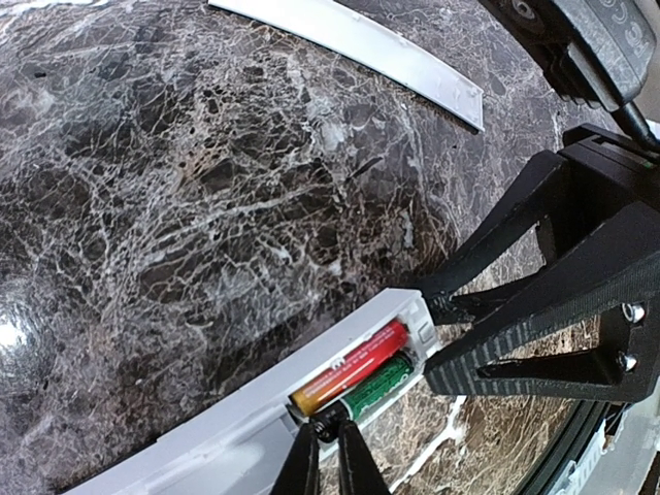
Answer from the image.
to line up with the gripper, the dark green battery at pixel <395, 371> should go in the frame to the left.
Considering only the image's vertical axis, the way the dark green battery at pixel <395, 371> lies from the white strip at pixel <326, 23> is down.
Direction to move the gripper sideways, toward the red battery at pixel <365, 358>: right.
The red battery at pixel <365, 358> is offset from the white strip at pixel <326, 23>, in the camera's directions, by 1 centimetre right, 13 centimetres down and 3 centimetres back.
